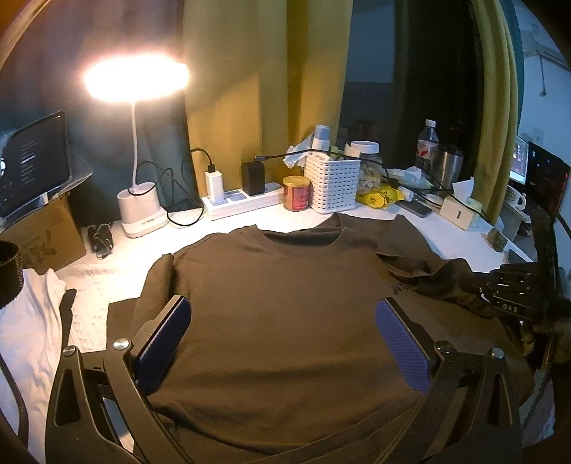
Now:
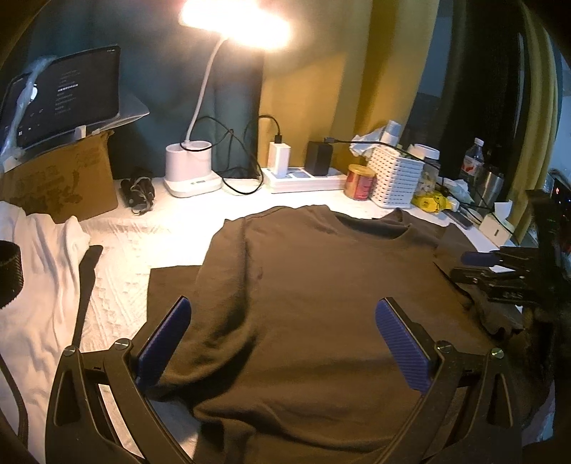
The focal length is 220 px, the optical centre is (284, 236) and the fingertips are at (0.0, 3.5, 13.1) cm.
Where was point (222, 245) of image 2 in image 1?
[151, 280]
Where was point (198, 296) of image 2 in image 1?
[134, 322]
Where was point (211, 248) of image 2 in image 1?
[145, 283]
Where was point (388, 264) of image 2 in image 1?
[322, 273]
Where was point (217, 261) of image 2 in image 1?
[147, 294]
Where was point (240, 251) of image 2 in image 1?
[163, 284]
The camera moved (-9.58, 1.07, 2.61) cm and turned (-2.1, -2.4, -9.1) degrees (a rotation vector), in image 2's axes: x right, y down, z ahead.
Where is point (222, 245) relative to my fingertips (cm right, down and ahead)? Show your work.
Match in image 1: (151, 280)
Lens distortion: too large to triangulate
Estimated depth ≈ 21.0 cm
Right of the camera = (x - centre x) · depth / focal length = (222 - 284) · 21.0 / 220 = -5.9 cm
Down from the camera = (y - centre y) · depth / focal length = (245 - 236) · 21.0 / 220 = 0.9 cm
Offset = (right, down, depth) - fingertips = (-5.9, 0.9, 21.0) - (0.0, 3.5, 13.1) = (-5.9, -2.6, 7.9) cm
If I closed now, would that point be between the fingertips? no
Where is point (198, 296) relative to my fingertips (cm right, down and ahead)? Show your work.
Match in image 1: (134, 322)
Lens distortion: too large to triangulate
Estimated depth ≈ 16.8 cm
Right of the camera ≈ -7.2 cm
Down from the camera ≈ 5.0 cm
Offset = (right, down, depth) - fingertips = (-7.2, 5.0, 16.8) - (0.0, 3.5, 13.1) = (-7.2, 1.5, 3.7) cm
If I closed now, would that point be between the fingertips? no
